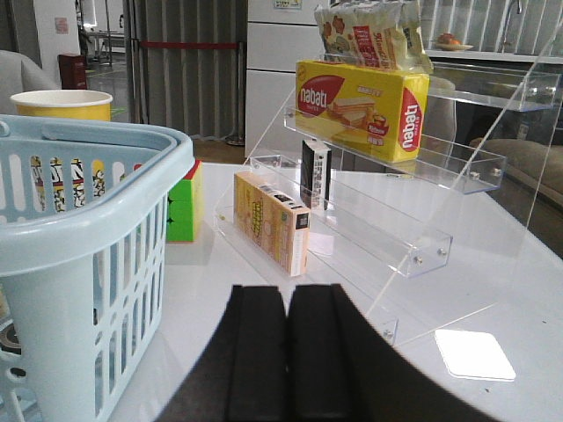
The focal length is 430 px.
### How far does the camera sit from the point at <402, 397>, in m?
0.070 m, roughly.

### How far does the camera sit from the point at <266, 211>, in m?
0.527 m, roughly.

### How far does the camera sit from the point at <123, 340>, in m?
0.315 m, roughly.

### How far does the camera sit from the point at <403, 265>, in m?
0.374 m, roughly.

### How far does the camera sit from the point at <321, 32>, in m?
0.578 m, roughly.

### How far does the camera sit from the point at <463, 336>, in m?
0.433 m, roughly.

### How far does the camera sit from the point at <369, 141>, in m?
Maybe 0.490 m.

